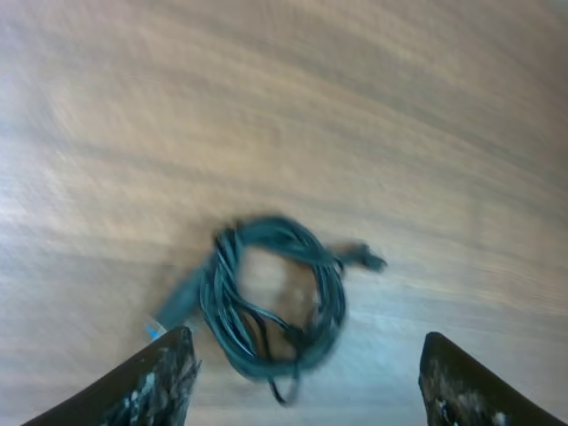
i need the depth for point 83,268 about 8.1 in
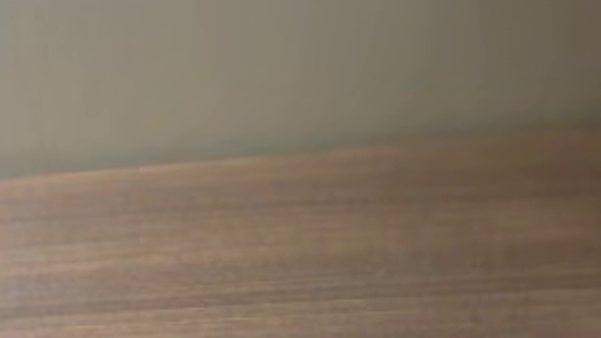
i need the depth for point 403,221 about 19.5 in
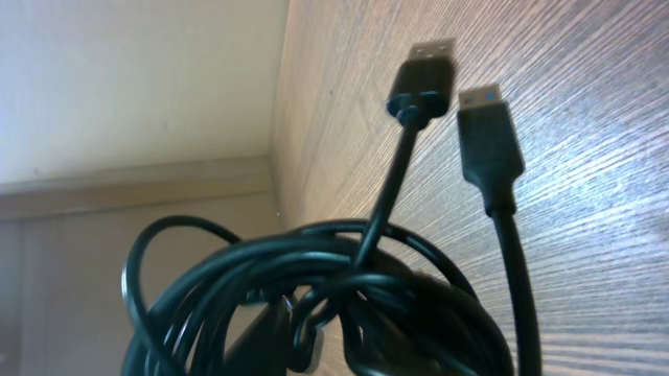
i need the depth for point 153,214 about 34.0 in
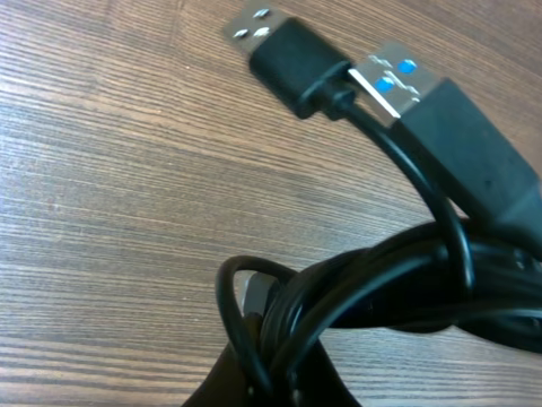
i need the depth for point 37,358 about 7.7 in
